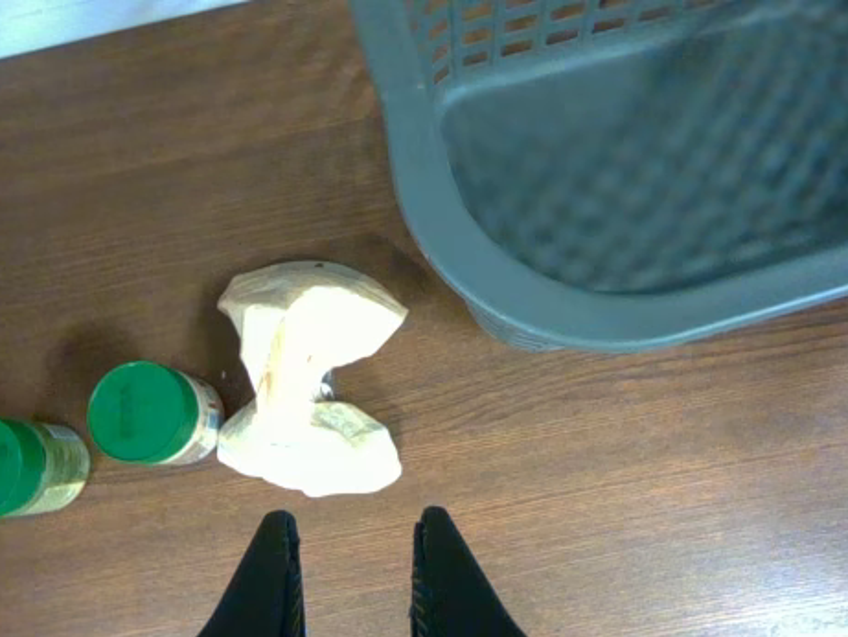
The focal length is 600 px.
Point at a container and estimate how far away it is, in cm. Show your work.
Location: (10, 466)
Edge pixels: (9, 420), (9, 516)
Span in the image = 516 − 420 = 96 px
Real span ≈ 6.2 cm
Depth = focal length × real span / span in the image = 600 × 6.2 / 96 = 38.8 cm
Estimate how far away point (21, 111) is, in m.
0.54
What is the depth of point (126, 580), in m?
0.45
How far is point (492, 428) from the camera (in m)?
0.45
